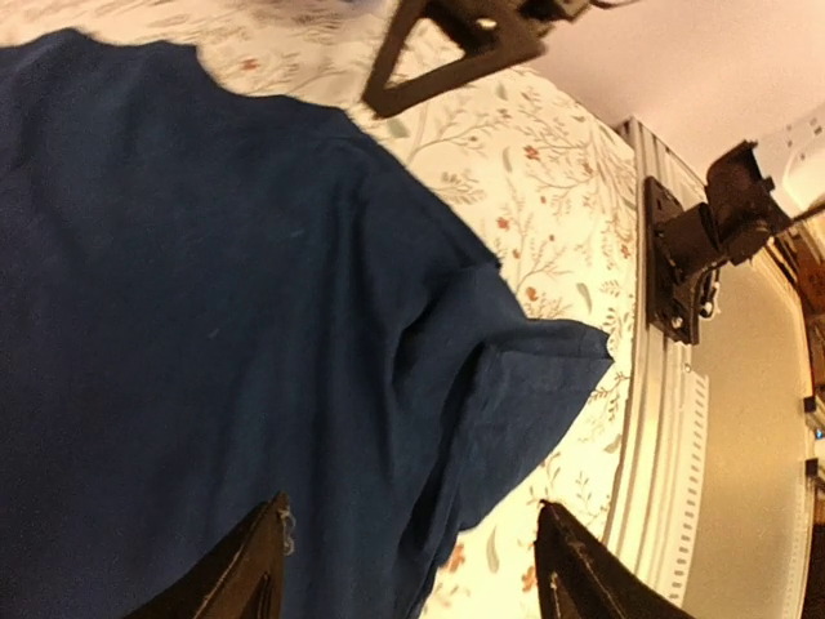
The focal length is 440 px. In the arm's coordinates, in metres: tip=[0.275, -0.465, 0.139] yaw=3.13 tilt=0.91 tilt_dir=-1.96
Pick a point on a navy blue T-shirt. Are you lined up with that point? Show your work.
Navy blue T-shirt: at (248, 315)
Spot straight below the gripper: (302, 493)
Offset right in the image ≈ -0.034 m
Offset up in the image ≈ 0.088 m
Image right, in the arm's axes = (cos(yaw), sin(yaw)) = (cos(3.13), sin(3.13)) = (-1.000, 0.012)
Image up, in the arm's axes = (-sin(yaw), cos(yaw)) = (-0.012, -1.000)
Move = offset right · image right + offset up · image up = -0.034 · (-1.000, 0.012) + 0.088 · (-0.012, -1.000) = (0.033, -0.088) m
Goal = tip + move = (0.275, -0.465) + (0.033, -0.088) = (0.308, -0.553) m
Length of the move = √(0.033² + (-0.088)²) = 0.094 m
Lined up (within 0.02 m)? 0.094 ≥ 0.02, so no
